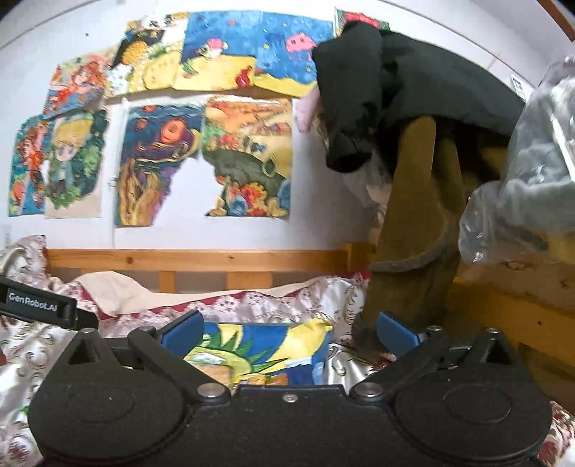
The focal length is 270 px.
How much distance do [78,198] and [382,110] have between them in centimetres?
86.4

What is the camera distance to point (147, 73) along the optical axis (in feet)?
2.058

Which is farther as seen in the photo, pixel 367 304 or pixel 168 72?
pixel 168 72

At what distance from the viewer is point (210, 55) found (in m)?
0.664

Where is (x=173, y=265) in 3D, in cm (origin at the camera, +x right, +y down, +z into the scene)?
(-31.0, 4.6, 66.3)

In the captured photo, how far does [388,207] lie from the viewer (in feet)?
1.203

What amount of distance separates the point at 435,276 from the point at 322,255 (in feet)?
1.374

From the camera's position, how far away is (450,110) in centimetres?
30.3

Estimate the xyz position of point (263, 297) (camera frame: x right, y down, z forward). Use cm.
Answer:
(-6.3, 11.4, 61.5)

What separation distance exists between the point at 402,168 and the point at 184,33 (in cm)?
84.5

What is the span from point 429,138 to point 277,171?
19.41 inches

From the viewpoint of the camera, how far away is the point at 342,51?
40.1 cm

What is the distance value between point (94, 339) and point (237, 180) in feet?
2.318

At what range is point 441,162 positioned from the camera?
33.2 cm

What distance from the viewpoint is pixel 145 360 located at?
0.220ft

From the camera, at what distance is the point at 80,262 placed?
1.999 ft

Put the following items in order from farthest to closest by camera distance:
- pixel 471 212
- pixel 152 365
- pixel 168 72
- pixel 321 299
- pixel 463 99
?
pixel 168 72, pixel 321 299, pixel 463 99, pixel 471 212, pixel 152 365

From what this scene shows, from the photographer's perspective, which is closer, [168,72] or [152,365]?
[152,365]

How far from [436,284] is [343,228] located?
47.1 cm

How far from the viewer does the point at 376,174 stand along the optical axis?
0.493m

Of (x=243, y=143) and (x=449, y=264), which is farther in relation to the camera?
(x=243, y=143)

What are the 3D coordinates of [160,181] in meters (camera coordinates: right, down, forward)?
(-0.375, -0.189, 0.694)

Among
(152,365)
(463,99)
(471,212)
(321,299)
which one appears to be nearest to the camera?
(152,365)
